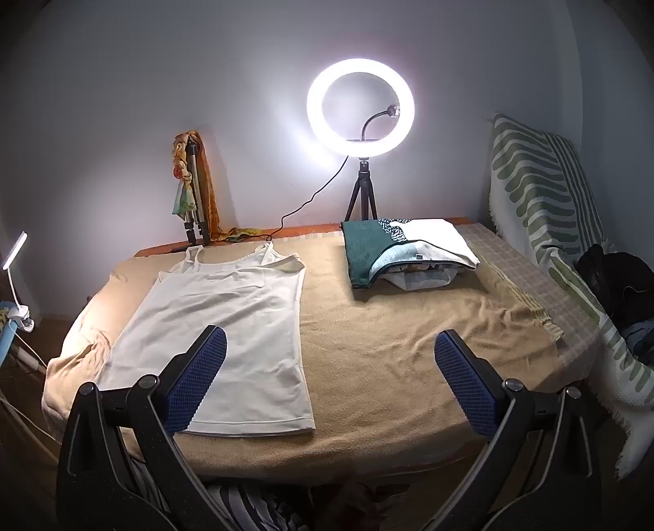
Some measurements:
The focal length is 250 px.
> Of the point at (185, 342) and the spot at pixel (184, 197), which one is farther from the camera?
The spot at pixel (184, 197)
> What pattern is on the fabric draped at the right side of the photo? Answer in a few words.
Green and white stripes
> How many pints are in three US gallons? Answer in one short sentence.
There are 24 US pints in three US gallons.
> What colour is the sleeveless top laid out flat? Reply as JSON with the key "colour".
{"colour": "white"}
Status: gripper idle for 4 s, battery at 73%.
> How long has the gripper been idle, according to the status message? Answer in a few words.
4 s
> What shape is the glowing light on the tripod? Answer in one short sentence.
The light is shaped like a ring.
